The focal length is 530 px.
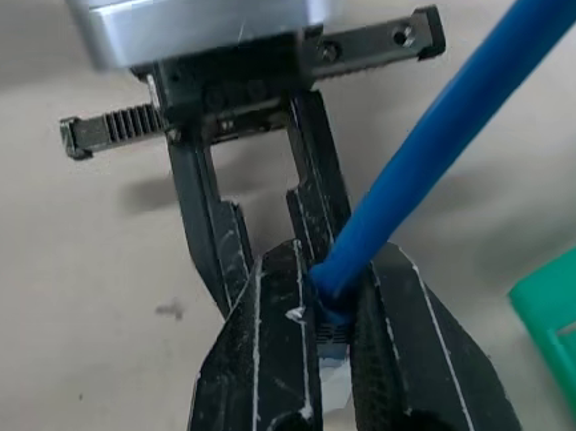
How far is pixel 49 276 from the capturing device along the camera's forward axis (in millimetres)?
154

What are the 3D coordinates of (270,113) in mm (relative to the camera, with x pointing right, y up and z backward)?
(-5, 27, -136)

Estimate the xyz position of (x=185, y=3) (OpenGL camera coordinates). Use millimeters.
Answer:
(-16, 32, -78)

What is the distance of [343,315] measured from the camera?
0.083 m

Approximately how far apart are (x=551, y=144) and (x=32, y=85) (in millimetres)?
196

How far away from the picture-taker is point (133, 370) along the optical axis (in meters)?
0.141

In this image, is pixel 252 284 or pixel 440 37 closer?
pixel 252 284

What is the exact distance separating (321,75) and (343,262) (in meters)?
0.068

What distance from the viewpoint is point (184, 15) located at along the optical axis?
0.260ft

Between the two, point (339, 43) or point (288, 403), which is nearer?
point (288, 403)

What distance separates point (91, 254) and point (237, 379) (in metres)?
0.110

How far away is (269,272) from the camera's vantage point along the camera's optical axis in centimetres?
7.7

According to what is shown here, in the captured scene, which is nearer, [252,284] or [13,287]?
[252,284]

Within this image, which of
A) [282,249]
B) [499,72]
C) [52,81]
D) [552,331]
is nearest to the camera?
[499,72]

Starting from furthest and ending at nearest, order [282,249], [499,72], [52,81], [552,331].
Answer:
1. [52,81]
2. [552,331]
3. [282,249]
4. [499,72]

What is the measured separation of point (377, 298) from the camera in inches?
2.89

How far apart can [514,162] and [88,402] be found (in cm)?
15.6

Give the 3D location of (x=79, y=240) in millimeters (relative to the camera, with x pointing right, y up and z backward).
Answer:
(-65, -8, -161)

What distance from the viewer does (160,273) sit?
0.513ft

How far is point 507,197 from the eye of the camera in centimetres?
17.7

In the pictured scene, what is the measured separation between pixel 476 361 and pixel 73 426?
109mm

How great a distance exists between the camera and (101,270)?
156mm

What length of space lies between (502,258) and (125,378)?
116mm
